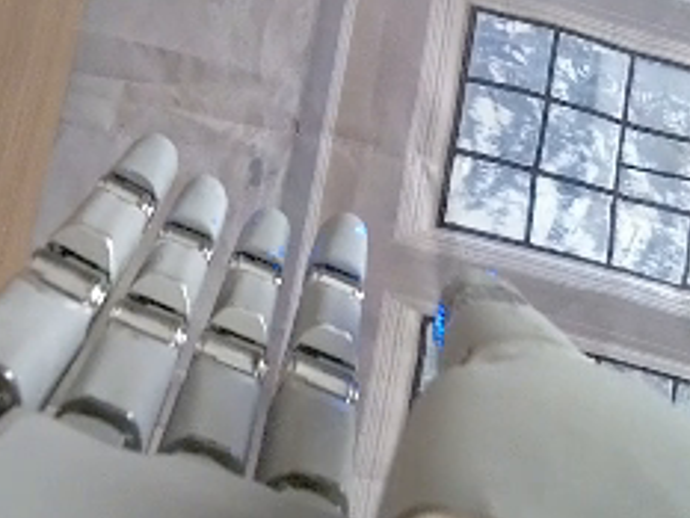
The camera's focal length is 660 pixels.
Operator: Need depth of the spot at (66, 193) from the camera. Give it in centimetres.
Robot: 46.8 centimetres
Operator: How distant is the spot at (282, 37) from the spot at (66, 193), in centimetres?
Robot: 19.9 centimetres
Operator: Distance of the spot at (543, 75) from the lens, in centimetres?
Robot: 54.9 centimetres
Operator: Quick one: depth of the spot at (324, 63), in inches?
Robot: 20.4 inches
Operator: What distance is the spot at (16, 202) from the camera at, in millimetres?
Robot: 410 millimetres
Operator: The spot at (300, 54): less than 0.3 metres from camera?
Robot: no
